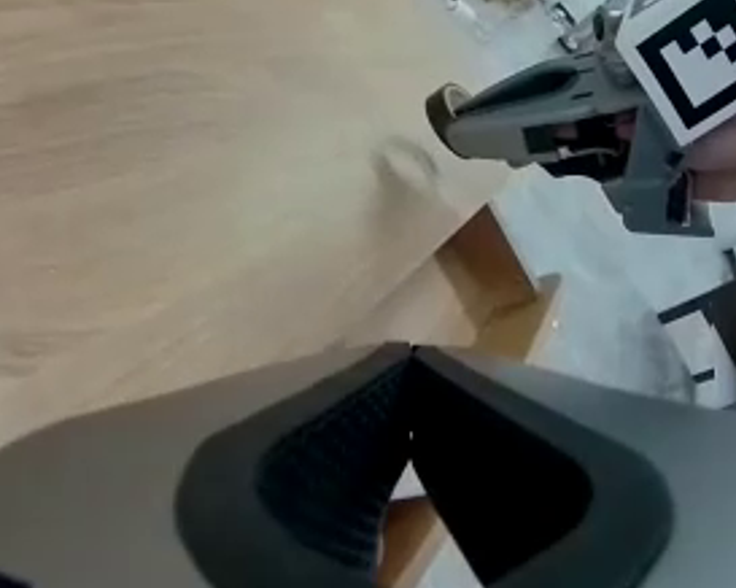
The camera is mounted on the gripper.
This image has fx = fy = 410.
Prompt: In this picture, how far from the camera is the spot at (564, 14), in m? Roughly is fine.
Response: 4.26

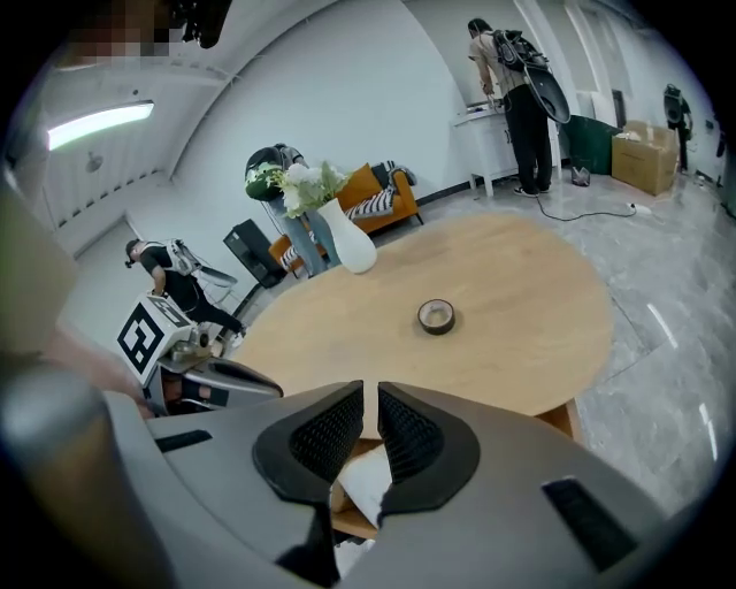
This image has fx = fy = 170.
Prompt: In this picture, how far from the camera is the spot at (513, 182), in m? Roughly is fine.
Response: 1.37

